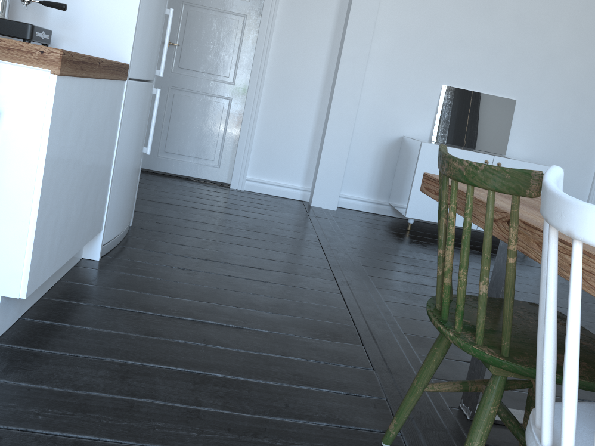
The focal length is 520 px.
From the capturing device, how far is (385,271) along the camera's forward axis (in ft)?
10.1

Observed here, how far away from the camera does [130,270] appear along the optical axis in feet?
7.63

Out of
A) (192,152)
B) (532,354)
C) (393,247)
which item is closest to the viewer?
(532,354)

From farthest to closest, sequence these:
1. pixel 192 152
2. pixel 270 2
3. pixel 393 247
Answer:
1. pixel 192 152
2. pixel 270 2
3. pixel 393 247

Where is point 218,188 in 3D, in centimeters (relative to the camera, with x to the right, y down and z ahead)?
(-68, -30, 449)

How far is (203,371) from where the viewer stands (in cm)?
167

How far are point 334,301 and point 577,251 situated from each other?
182 centimetres

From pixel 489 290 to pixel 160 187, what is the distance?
2.95m

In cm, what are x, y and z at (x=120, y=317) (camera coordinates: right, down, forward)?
(-62, 33, 190)

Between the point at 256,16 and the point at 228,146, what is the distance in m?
1.15

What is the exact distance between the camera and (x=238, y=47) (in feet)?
14.3

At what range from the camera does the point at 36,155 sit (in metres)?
1.48

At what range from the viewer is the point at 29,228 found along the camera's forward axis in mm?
1531

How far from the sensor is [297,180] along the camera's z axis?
183 inches

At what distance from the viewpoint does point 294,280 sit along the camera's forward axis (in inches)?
103

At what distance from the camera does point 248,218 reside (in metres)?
3.66

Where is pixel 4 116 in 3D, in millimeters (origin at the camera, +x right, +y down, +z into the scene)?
(-821, -297, 1444)

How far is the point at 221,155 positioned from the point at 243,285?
2.38 m

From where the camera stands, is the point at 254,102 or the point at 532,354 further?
the point at 254,102

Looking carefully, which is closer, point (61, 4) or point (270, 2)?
point (61, 4)

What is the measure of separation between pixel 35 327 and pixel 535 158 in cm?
436

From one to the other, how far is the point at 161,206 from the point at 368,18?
7.37 ft

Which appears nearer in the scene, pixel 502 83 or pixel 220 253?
pixel 220 253
